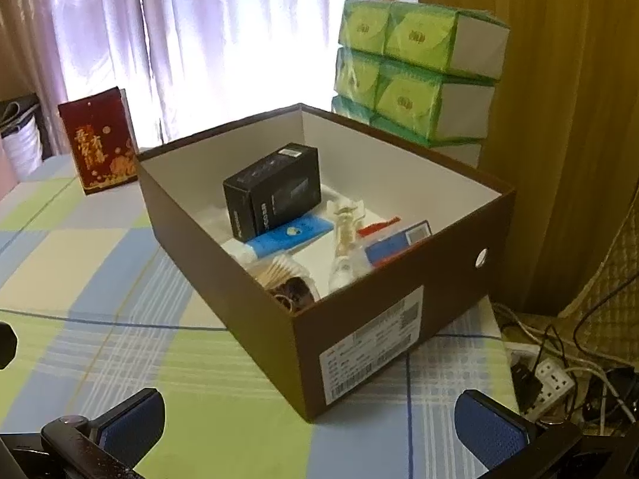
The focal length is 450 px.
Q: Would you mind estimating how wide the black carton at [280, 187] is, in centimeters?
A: 7.9 centimeters
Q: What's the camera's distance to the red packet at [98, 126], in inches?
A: 22.7 inches
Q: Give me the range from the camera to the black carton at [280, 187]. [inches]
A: 19.2 inches
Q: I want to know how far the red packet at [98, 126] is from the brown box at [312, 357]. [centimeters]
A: 51.5 centimeters
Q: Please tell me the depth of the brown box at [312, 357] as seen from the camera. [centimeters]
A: 28.4 centimeters
